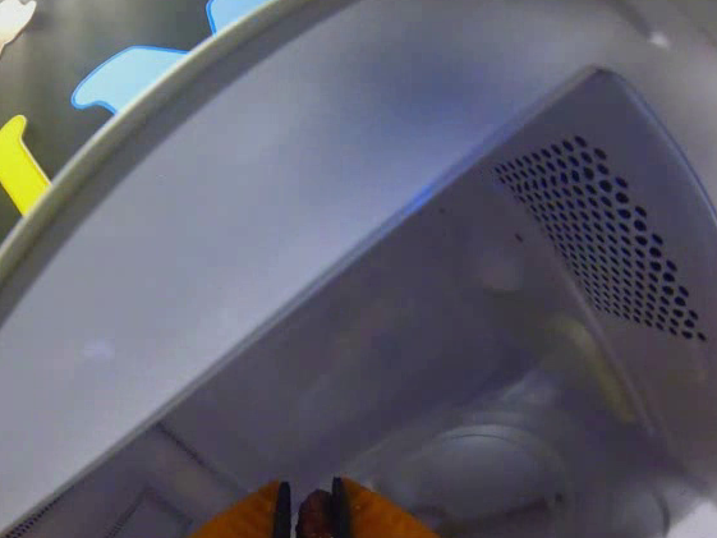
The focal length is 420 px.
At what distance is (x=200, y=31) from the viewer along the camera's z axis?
437 mm

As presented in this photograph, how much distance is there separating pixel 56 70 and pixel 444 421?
708 millimetres

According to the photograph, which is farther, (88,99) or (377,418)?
(88,99)

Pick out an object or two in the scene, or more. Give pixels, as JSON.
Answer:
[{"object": "dark food", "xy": [315, 534]}]

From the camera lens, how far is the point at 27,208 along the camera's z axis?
0.42m

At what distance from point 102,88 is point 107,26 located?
0.16 m

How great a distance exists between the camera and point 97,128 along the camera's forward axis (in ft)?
1.39

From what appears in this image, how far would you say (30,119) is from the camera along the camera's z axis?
431mm

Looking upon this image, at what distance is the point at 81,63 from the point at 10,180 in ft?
0.72

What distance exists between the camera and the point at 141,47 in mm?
434

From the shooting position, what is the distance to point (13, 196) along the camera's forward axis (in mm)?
424

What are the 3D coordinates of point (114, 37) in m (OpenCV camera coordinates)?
(-0.331, -0.402, 0.440)

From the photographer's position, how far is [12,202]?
16.68 inches

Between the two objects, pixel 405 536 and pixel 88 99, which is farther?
pixel 88 99

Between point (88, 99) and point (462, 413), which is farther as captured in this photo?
point (88, 99)

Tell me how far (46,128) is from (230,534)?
23.82 inches

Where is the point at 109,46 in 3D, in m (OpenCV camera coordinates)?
(-0.334, -0.381, 0.438)

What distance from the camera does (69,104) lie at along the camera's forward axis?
430mm
